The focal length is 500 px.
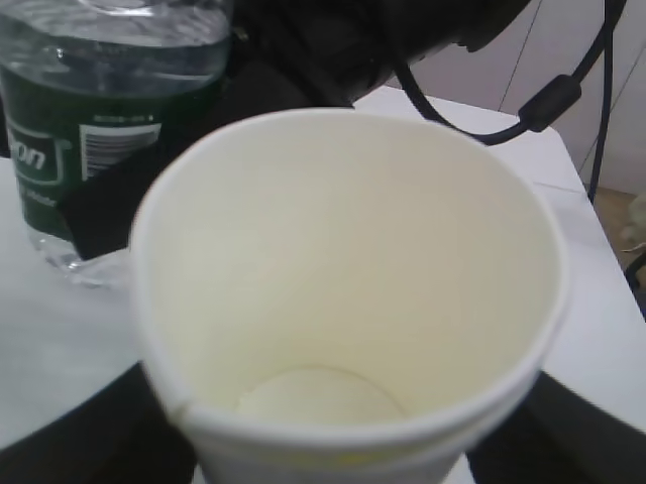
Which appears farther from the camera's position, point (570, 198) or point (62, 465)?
point (570, 198)

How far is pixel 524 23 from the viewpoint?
1.413 metres

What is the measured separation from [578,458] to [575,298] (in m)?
0.247

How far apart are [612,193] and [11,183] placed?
1.964 meters

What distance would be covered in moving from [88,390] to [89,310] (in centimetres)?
4.4

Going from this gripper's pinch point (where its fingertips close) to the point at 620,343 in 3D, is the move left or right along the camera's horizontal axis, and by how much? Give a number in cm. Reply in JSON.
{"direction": "right", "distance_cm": 15.2}

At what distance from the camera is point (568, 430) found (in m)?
0.073

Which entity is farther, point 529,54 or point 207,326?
point 529,54

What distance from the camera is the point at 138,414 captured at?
7.8 cm

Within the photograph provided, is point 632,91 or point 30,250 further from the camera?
point 632,91

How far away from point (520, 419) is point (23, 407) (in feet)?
0.593

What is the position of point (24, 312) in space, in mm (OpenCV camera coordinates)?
(-131, 38, 220)

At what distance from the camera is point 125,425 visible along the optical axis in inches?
2.96

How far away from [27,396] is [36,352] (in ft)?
0.070

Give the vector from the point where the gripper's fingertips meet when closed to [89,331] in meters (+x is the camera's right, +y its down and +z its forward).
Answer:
(-0.104, 0.014, 0.097)

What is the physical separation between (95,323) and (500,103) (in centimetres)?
154.8

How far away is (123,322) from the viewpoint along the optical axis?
0.224 m

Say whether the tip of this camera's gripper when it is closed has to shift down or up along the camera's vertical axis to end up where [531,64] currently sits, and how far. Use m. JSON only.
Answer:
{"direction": "up", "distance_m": 0.503}

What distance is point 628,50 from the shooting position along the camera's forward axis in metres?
1.505

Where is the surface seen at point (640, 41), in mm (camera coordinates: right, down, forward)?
(940, -545, 1482)

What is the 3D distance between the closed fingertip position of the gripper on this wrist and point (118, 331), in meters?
0.136

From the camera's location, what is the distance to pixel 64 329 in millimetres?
216

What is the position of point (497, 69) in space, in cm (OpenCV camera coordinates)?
(52.1, -46.9, 149.7)

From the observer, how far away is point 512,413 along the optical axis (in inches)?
3.11

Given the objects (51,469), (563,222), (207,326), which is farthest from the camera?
(563,222)

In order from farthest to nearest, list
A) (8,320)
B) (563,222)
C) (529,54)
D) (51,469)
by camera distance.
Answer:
(529,54) > (563,222) > (8,320) > (51,469)

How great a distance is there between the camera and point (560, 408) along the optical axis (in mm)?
79
